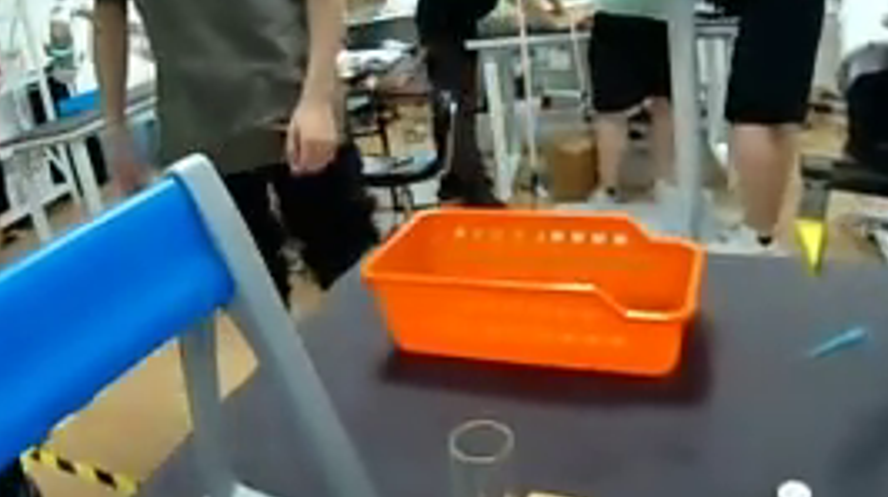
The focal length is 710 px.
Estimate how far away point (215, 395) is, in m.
0.450
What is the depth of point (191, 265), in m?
0.345
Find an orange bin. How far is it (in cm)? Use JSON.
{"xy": [472, 285], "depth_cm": 59.5}
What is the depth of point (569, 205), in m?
2.791
